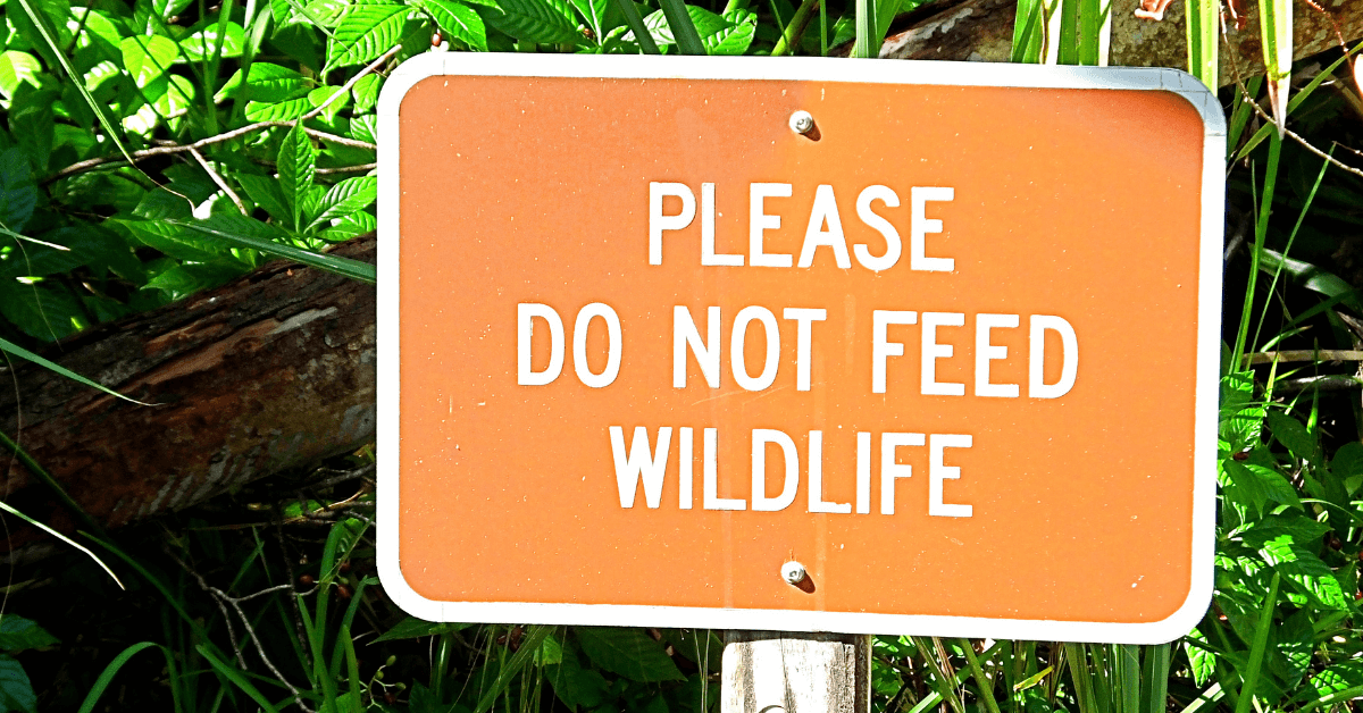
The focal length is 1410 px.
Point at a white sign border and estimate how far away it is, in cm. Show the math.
Pixel: (807, 73)
Opposite edges: (377, 338), (1215, 338)
Size in pixels = 1215 − 377 = 838 px
Actual size ≈ 45.7 cm
Depth = focal length × actual size / size in pixels = 1410 × 45.7 / 838 = 76.9 cm
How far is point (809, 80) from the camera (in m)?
0.751
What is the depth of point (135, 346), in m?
1.096
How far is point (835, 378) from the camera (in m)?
0.757
